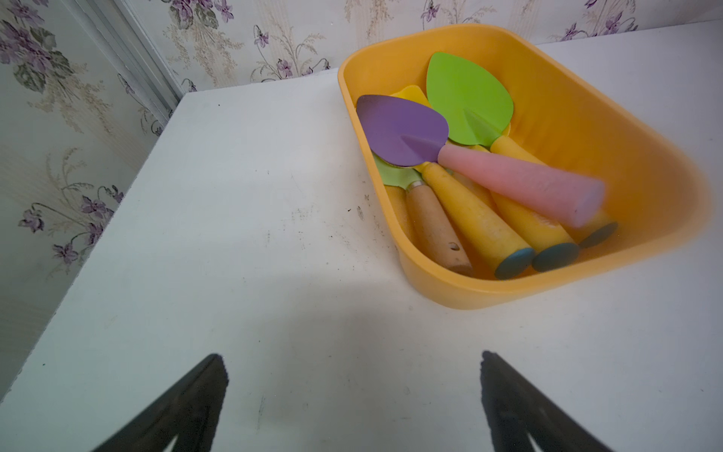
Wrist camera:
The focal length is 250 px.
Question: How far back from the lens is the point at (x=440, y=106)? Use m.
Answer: Roughly 0.246 meters.

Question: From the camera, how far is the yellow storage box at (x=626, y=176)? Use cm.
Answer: 15.8 centimeters from the camera.

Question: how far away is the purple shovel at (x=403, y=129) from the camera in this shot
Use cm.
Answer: Maybe 23.8 centimeters.

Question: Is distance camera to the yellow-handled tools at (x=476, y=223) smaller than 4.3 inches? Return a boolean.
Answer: false

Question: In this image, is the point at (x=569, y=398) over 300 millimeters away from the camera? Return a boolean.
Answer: false

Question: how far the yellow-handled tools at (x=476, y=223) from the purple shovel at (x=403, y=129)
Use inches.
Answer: Approximately 4.7 inches.

